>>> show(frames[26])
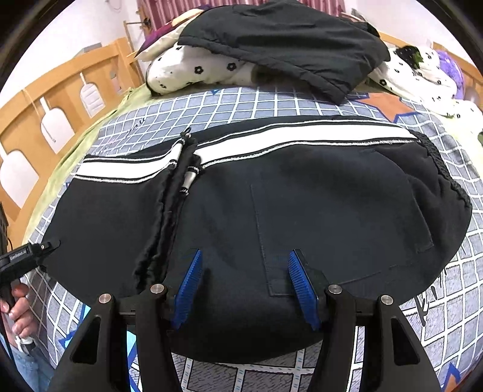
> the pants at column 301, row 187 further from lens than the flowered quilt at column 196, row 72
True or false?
false
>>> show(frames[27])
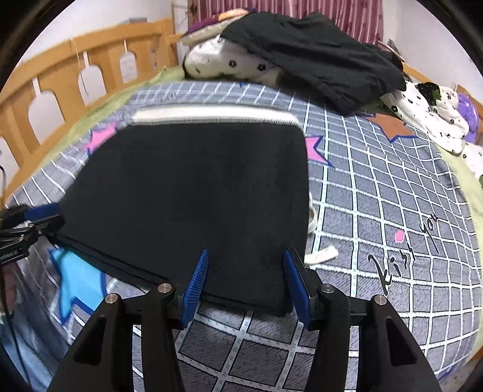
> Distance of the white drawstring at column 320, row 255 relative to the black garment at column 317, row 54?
around 475 millimetres
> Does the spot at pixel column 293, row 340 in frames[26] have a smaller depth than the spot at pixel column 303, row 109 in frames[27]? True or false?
true
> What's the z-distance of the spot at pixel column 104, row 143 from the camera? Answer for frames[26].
around 406 millimetres
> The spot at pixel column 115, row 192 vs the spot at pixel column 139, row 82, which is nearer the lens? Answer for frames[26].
the spot at pixel column 115, row 192
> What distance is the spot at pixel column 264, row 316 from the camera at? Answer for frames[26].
around 113 millimetres
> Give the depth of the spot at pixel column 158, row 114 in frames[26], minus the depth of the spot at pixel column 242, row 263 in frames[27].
280 millimetres
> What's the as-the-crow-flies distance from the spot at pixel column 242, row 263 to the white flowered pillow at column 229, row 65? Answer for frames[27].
around 611 millimetres
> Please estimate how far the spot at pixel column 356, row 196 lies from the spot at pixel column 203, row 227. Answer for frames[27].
around 192 millimetres
